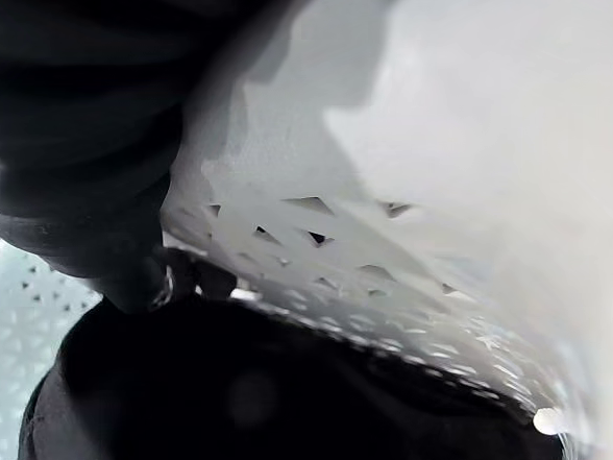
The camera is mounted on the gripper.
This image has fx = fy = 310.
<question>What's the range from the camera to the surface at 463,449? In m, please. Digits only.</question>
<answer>0.132</answer>
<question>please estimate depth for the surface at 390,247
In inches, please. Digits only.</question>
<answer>2.7</answer>
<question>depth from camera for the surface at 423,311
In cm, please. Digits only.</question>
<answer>8.9</answer>
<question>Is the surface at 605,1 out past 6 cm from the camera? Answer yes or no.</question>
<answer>no</answer>
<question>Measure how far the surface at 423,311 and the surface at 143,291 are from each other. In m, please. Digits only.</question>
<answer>0.086</answer>
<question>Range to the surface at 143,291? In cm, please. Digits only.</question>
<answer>9.9</answer>
